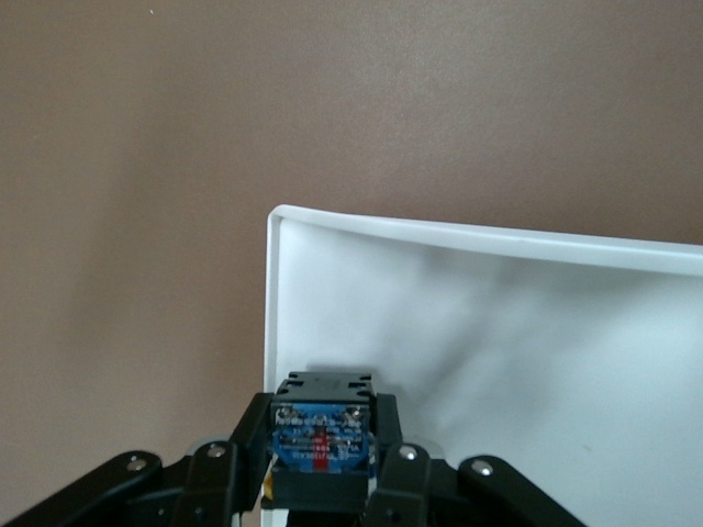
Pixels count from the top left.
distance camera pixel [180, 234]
26.0 centimetres.
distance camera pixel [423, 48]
21.5 centimetres.
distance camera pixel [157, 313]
27.4 centimetres.
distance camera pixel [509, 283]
19.0 centimetres.
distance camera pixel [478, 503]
10.0 centimetres.
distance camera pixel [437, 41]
21.3 centimetres.
